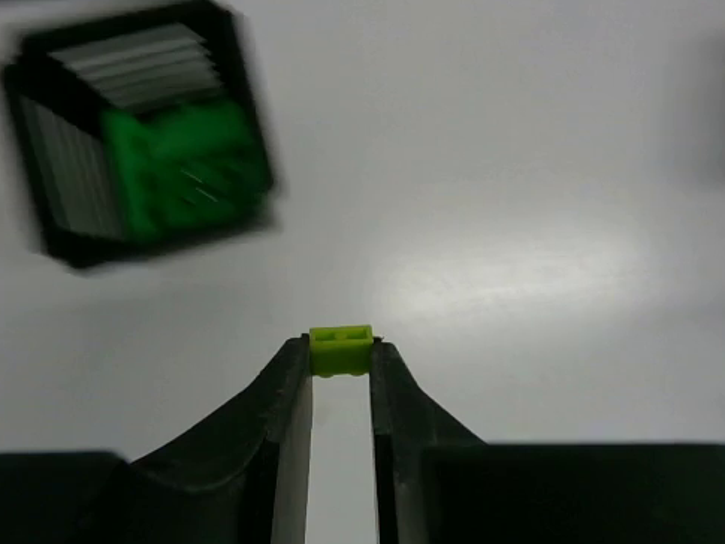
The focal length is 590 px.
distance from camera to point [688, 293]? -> Approx. 34.0 centimetres.
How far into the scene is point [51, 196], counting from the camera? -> Approx. 20.0 centimetres.
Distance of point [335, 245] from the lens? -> Approx. 32.2 centimetres.
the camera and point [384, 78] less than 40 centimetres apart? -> Yes.
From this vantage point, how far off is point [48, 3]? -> Approx. 32.2 centimetres.
